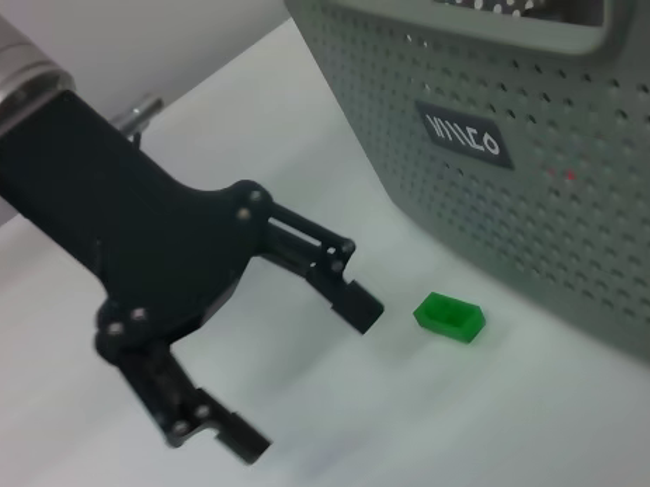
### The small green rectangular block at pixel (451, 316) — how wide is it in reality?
Approx. 0.018 m

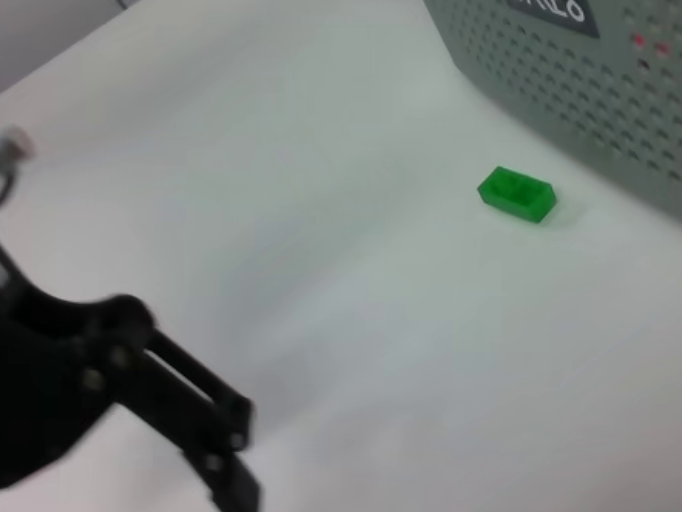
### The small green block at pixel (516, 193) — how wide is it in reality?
Approx. 0.019 m

